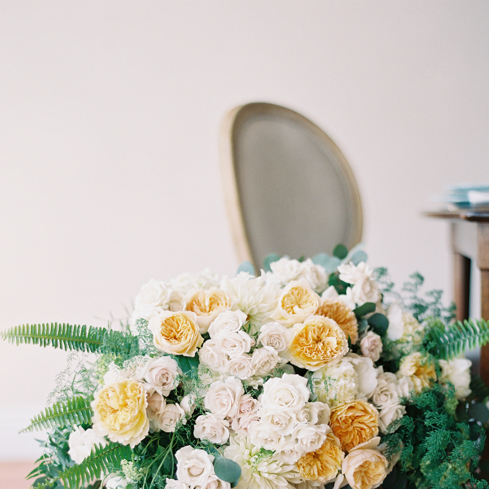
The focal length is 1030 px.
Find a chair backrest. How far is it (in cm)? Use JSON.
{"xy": [285, 184], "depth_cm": 224.1}
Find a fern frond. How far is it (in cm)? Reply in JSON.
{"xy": [58, 336], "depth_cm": 152.8}
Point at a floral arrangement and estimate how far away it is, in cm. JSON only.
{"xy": [263, 442], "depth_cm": 147.2}
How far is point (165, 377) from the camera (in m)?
1.495
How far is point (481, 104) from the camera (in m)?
2.812
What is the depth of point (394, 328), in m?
1.650
